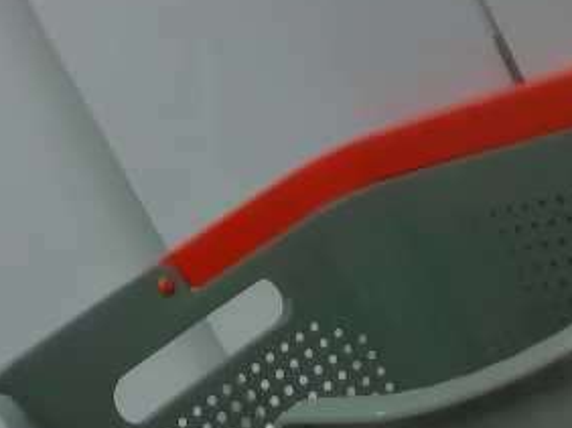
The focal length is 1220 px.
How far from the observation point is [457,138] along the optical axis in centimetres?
60.5

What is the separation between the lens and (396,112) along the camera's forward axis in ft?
2.121

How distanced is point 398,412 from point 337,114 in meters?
0.416

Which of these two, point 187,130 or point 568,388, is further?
point 187,130

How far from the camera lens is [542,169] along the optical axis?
0.572m

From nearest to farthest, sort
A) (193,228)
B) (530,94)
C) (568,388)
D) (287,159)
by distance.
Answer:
(568,388), (530,94), (287,159), (193,228)

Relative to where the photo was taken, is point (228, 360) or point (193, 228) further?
point (193, 228)

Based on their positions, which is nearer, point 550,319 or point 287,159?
point 550,319

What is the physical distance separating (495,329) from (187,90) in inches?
9.98

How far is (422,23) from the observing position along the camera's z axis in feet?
1.984

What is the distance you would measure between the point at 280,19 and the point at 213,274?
148 mm

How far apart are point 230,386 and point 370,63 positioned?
182mm

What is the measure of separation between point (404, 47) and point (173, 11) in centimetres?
17.9

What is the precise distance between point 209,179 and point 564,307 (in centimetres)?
27.8

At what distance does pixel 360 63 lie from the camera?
0.650m

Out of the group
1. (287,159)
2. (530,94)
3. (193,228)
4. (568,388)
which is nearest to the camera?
(568,388)

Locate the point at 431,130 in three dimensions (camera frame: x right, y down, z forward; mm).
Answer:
(71, -41, 618)

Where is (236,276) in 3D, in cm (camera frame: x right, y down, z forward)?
(-2.6, 3.3, 64.0)

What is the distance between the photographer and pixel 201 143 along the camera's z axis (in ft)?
2.579

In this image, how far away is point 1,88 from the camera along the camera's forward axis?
85.5cm

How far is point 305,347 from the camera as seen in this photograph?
653 mm

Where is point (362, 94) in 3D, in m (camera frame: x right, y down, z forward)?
(0.040, -0.063, 0.659)

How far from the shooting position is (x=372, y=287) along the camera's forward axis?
2.174ft
